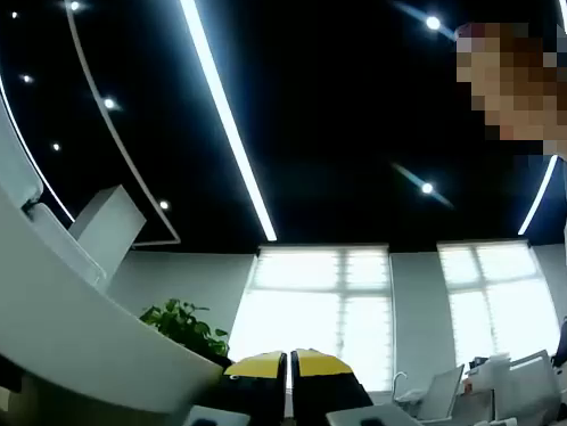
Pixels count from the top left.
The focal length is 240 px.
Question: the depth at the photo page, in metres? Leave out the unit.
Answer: Not in this picture.

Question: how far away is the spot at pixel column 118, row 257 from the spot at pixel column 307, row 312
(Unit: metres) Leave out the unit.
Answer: 2.66

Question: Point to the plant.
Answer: column 185, row 326

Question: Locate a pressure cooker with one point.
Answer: No pressure cooker in view.

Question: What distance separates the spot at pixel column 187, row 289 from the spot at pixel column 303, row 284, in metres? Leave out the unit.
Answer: 1.63

